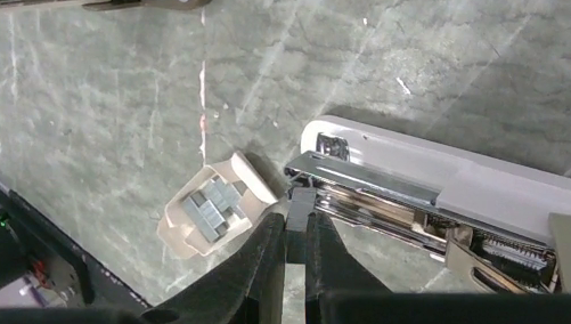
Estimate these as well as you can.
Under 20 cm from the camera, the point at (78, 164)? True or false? False
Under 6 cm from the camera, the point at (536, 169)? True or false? False
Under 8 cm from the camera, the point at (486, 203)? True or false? False
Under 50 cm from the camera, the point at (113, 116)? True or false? True
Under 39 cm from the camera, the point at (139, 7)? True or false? True
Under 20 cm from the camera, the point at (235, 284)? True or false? True
